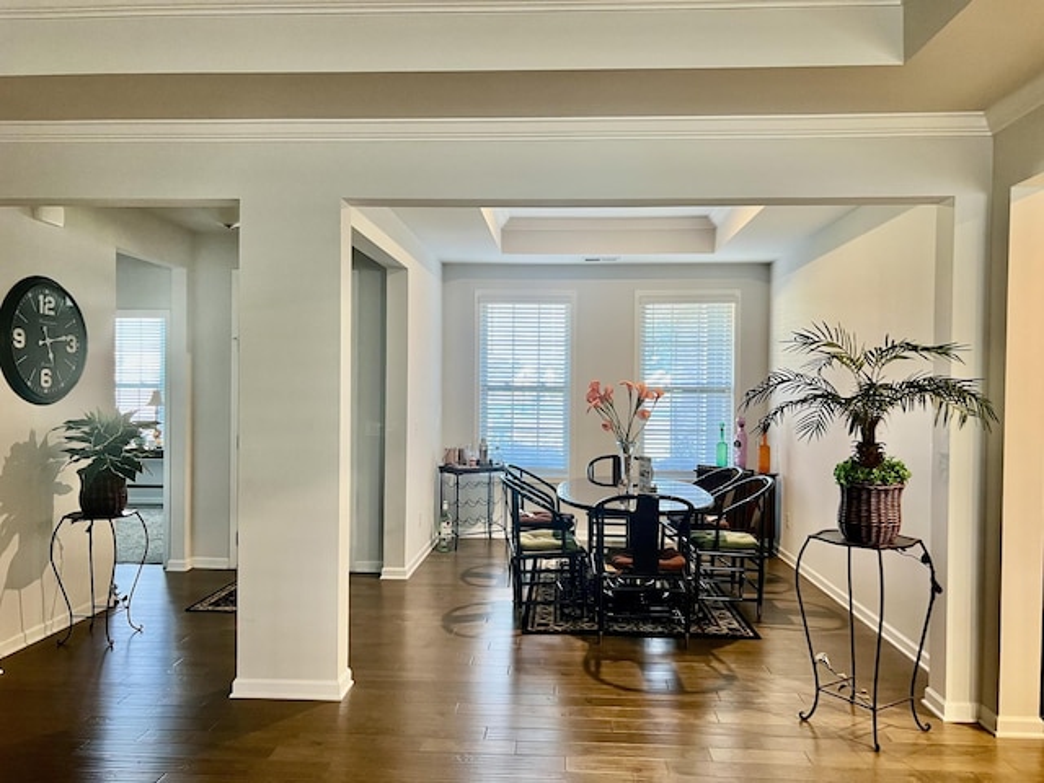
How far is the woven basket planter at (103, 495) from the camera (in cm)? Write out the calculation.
Edge pixels: (78, 496), (127, 496)
Real size ≈ 27.3 cm
Size in pixels = 127 − 78 = 49 px
Focal length ≈ 700 px
Distance from the camera = focal length × real size / size in pixels = 700 × 27.3 / 49 = 390.0 cm
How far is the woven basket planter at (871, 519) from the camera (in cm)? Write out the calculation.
Edge pixels: (837, 515), (901, 515)
Real size ≈ 26.0 cm
Size in pixels = 901 − 837 = 64 px
Distance from the camera = focal length × real size / size in pixels = 700 × 26.0 / 64 = 284.4 cm
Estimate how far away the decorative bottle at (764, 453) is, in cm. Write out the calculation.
Edge pixels: (764, 433), (764, 474)
Real size ≈ 35.8 cm
Size in pixels = 474 − 433 = 41 px
Distance from the camera = focal length × real size / size in pixels = 700 × 35.8 / 41 = 611.2 cm
